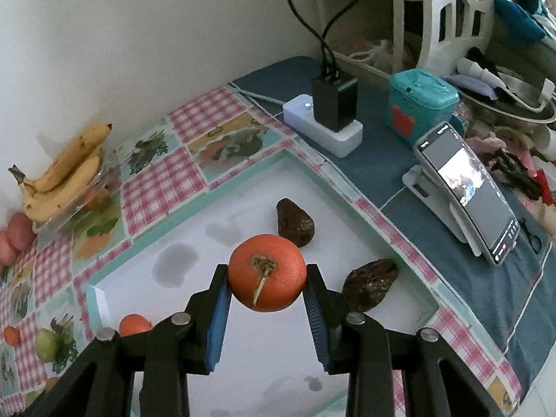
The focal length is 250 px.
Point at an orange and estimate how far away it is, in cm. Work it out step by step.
Pixel: (266, 274)
Edge pixels: (228, 272), (306, 272)
Apparent size = 306 - 228 = 78 px
Actual size: about 3.4 cm
Depth = focal length * actual size / apparent size = 250 * 3.4 / 78 = 10.9 cm
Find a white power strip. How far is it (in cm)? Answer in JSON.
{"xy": [298, 111], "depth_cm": 32.8}
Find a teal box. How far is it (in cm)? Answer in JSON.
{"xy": [421, 100], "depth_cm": 22.9}
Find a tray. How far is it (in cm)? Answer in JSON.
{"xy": [269, 381], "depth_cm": 18.1}
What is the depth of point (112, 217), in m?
0.324
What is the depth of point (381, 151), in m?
0.297
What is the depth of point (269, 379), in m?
0.182
